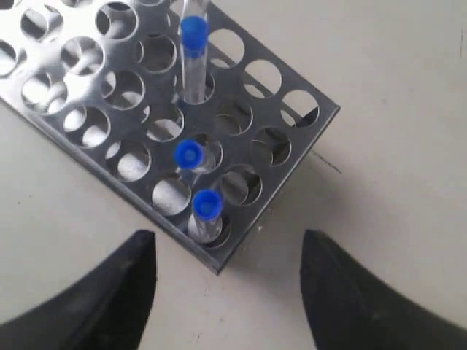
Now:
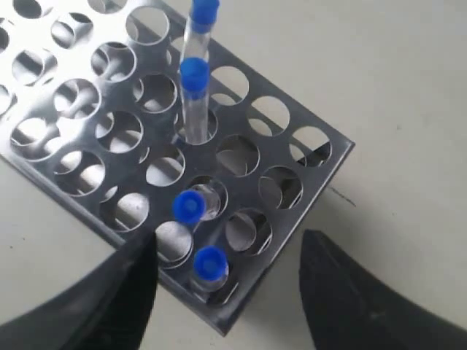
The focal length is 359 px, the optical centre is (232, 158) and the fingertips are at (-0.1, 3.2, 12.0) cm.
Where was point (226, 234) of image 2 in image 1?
[221, 189]
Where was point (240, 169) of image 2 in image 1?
[235, 130]
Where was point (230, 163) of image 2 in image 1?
[226, 126]
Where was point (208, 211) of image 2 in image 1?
[205, 166]
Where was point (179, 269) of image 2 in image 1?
[179, 215]
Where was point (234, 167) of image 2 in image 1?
[229, 129]
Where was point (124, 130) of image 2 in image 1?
[127, 89]
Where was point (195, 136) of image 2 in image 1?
[194, 96]
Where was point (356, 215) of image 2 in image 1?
[341, 181]
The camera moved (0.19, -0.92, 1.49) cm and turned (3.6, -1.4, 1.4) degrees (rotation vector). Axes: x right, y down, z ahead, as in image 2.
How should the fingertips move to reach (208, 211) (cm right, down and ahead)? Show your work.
In image 1: (205, 166)
Lens distortion: small
Corrected for the turn = (205, 166) rotated by (-3.6, 1.4, -1.4) degrees = (214, 189)
Shift in y = 189 - 211 = -22 px
Pixels from centre = 189 - 158 = 31 px
Depth = (focal length * move down - pixels from centre * move ahead) / shift = (359 * (-0.92) - 31 * 1.49) / (-22) = (-330.28 - 46.19) / (-22) = -376.47 / (-22) = 17.1 cm
Right of the camera = (x - centre x) * depth / focal length = (208 - 232) * 17.1 / 359 = -1.1 cm
Down from the camera = (y - centre y) * depth / focal length = (211 - 158) * 17.1 / 359 = 2.5 cm
Offset = (right, down, depth) - fingertips = (-1.1, 2.5, 17.1) - (-0.1, 3.2, 12.0) = (-1.0, -0.7, 5.1) cm
Between the fingers? no
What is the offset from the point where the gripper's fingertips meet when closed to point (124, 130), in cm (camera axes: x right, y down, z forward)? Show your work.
In image 1: (127, 89)
Lens distortion: small
Corrected for the turn = (127, 89) rotated by (-3.6, 1.4, -1.4) degrees = (136, 115)
Shift in y = 115 - 130 = -15 px
Pixels from centre = 115 - 158 = -43 px
Depth = (focal length * move down - pixels from centre * move ahead) / shift = (359 * (-0.92) - (-43) * 1.49) / (-15) = (-330.28 - (-64.07)) / (-15) = -266.21 / (-15) = 17.7 cm
Right of the camera = (x - centre x) * depth / focal length = (124 - 232) * 17.7 / 359 = -5.3 cm
Down from the camera = (y - centre y) * depth / focal length = (130 - 158) * 17.7 / 359 = -1.4 cm
Offset = (right, down, depth) - fingertips = (-5.3, -1.4, 17.7) - (-0.1, 3.2, 12.0) = (-5.2, -4.6, 5.7) cm
Between the fingers? no
